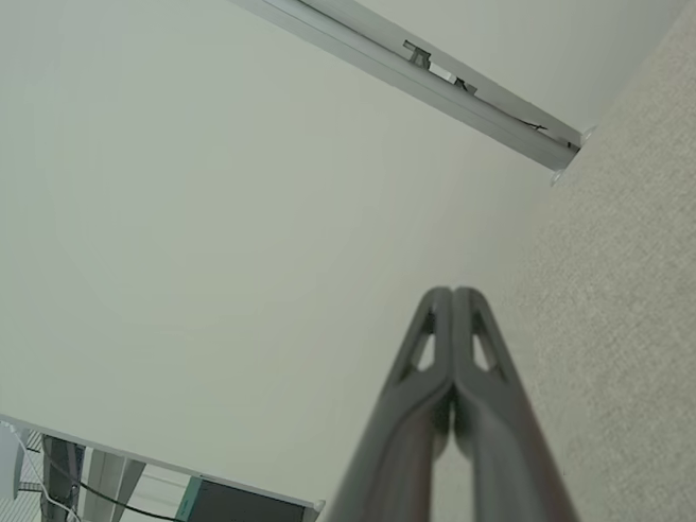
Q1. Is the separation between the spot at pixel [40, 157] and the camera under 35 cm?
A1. No.

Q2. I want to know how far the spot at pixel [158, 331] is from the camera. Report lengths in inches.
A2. Its depth is about 39.2 in.

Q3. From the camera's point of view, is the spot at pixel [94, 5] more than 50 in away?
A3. No.

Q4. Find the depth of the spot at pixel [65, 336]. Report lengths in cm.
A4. About 103.1 cm from the camera.

